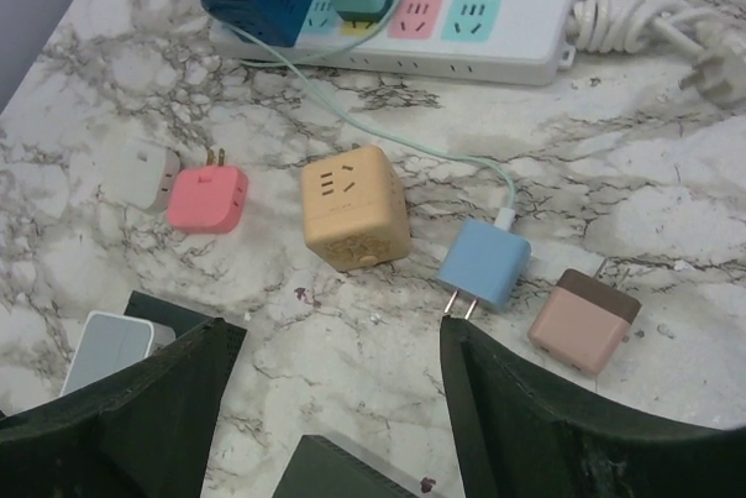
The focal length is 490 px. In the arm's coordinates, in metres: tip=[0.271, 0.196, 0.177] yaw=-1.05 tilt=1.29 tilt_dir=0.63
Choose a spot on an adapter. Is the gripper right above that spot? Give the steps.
Adapter: at (141, 179)
Spot straight below the gripper: (448, 396)
Offset right in the picture ≈ -0.245 m
Offset up in the picture ≈ 0.196 m
Picture right, in the arm's axes = (cos(yaw), sin(yaw)) = (cos(-1.05), sin(-1.05)) = (0.498, -0.867)
Picture up, in the arm's axes = (-sin(yaw), cos(yaw)) = (0.867, 0.498)
Move = offset right * picture right + offset up * picture up = -0.245 * (0.498, -0.867) + 0.196 * (0.867, 0.498) = (0.048, 0.310) m
New position = tip + move = (0.271, 0.196) + (0.048, 0.310) = (0.319, 0.506) m
Length of the move = sqrt(0.048^2 + 0.310^2) = 0.314 m
Lined up (within 0.02 m)? 0.314 >= 0.02, so no
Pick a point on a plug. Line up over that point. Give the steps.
Plug: at (355, 213)
Spot straight below the gripper: (448, 396)
Offset right in the picture ≈ -0.033 m
Offset up in the picture ≈ 0.100 m
Picture right, in the arm's axes = (cos(yaw), sin(yaw)) = (cos(-1.05), sin(-1.05)) = (0.498, -0.867)
Picture up, in the arm's axes = (-sin(yaw), cos(yaw)) = (0.867, 0.498)
Move = offset right * picture right + offset up * picture up = -0.033 * (0.498, -0.867) + 0.100 * (0.867, 0.498) = (0.070, 0.078) m
New position = tip + move = (0.271, 0.196) + (0.070, 0.078) = (0.341, 0.274) m
Length of the move = sqrt(0.070^2 + 0.078^2) = 0.105 m
Lined up already (within 0.02 m)? 0.105 >= 0.02, so no
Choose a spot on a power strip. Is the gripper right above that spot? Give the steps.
Power strip: at (467, 22)
Spot straight below the gripper: (448, 396)
Offset right in the picture ≈ 0.044 m
Offset up in the picture ≈ 0.244 m
Picture right, in the arm's axes = (cos(yaw), sin(yaw)) = (cos(-1.05), sin(-1.05)) = (0.498, -0.867)
Picture up, in the arm's axes = (-sin(yaw), cos(yaw)) = (0.867, 0.498)
Move = offset right * picture right + offset up * picture up = 0.044 * (0.498, -0.867) + 0.244 * (0.867, 0.498) = (0.233, 0.083) m
New position = tip + move = (0.271, 0.196) + (0.233, 0.083) = (0.504, 0.279) m
Length of the move = sqrt(0.233^2 + 0.083^2) = 0.247 m
Lined up (within 0.02 m)? 0.247 >= 0.02, so no
